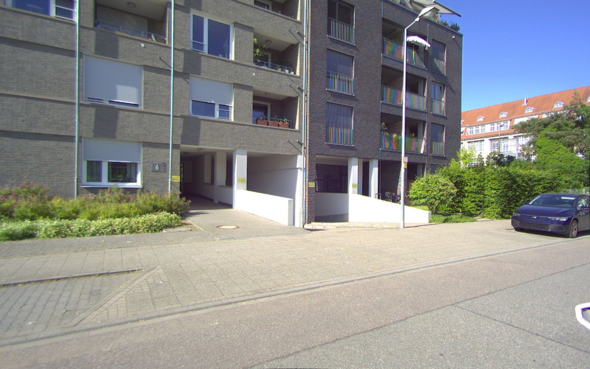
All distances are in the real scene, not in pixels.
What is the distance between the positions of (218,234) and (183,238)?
105 centimetres

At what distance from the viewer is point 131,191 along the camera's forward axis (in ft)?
41.0

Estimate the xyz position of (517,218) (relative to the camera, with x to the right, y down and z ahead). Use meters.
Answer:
(8.08, 1.10, 11.09)

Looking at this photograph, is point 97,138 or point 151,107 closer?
point 97,138

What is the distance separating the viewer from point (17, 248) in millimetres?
6219

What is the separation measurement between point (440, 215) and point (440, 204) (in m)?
4.45

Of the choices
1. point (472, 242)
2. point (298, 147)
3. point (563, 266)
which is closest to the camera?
point (563, 266)

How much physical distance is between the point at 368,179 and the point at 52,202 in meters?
15.8

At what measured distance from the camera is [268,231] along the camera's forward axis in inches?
363

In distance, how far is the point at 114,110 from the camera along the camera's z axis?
12.1 meters

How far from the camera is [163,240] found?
7363 mm

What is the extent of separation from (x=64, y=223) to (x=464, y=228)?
41.4ft

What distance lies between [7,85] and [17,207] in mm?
4880

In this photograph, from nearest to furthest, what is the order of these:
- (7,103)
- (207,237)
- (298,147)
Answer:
1. (207,237)
2. (7,103)
3. (298,147)

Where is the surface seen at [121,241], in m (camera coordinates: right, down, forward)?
(-4.15, 1.25, 7.15)

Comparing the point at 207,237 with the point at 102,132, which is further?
the point at 102,132

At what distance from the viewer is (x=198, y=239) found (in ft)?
25.3

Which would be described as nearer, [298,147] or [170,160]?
[170,160]

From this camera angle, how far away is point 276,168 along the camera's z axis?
61.7ft

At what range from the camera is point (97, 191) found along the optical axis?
1093 cm

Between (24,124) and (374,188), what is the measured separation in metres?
17.1

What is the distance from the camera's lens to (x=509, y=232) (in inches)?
412

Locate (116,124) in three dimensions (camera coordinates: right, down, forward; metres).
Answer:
(-7.28, -2.38, 12.14)
